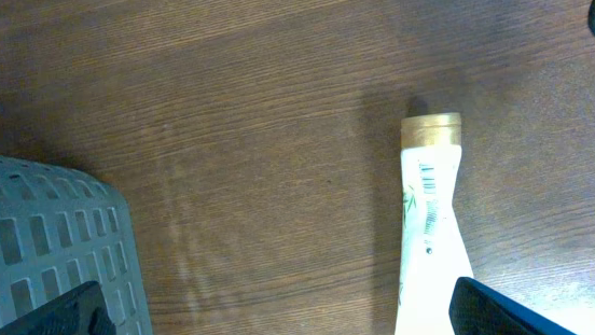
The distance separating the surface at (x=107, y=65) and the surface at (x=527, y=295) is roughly 47.2 centimeters.
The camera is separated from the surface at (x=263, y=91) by 34.9 centimeters.
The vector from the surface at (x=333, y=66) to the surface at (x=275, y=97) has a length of 6.4 centimeters.
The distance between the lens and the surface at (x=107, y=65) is 36.1 centimeters.
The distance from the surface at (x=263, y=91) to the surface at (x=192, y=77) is 7.6 centimeters.
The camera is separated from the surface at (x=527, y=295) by 32.6 centimeters.
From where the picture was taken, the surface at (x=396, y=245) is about 33.5 centimeters away.
